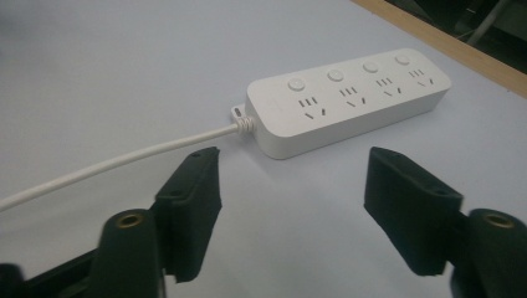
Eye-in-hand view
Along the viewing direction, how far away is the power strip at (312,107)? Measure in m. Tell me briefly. Close to 0.22 m.
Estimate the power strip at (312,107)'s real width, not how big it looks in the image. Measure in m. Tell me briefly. Roughly 0.07 m.
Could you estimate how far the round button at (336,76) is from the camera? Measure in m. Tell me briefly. Close to 0.24 m.
